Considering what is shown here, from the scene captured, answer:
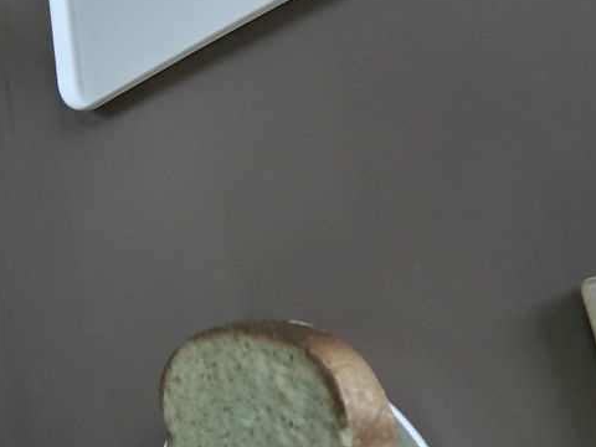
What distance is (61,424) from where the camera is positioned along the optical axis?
0.46m

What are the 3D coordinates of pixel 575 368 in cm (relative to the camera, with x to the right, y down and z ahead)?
(12.5, 6.5, 25.5)

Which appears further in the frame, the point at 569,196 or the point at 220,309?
the point at 220,309

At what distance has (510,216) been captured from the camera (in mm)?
277

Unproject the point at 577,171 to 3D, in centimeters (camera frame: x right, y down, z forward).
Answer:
(12.9, -2.4, 26.2)

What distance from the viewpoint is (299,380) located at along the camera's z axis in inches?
7.88

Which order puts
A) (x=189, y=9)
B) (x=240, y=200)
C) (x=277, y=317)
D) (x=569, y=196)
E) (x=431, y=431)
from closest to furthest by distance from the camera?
(x=569, y=196), (x=431, y=431), (x=277, y=317), (x=240, y=200), (x=189, y=9)

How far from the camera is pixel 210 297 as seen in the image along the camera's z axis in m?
0.38

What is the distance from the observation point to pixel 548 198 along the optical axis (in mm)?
268

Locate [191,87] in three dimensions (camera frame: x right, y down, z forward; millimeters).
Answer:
(-74, -95, 405)

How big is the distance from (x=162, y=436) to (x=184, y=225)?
145mm

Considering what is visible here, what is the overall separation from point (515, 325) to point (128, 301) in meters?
0.28

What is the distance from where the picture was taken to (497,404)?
0.895 feet

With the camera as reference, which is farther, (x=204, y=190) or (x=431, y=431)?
(x=204, y=190)

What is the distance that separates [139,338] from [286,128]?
0.612 ft

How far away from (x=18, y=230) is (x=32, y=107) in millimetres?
109

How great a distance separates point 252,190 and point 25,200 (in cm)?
25.2

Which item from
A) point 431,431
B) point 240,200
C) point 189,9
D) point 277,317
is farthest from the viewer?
point 189,9

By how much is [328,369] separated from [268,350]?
0.03 metres

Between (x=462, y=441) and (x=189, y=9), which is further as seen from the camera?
(x=189, y=9)

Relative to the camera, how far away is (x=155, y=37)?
428 millimetres

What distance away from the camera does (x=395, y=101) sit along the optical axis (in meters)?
0.32

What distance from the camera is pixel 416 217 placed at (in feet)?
1.00
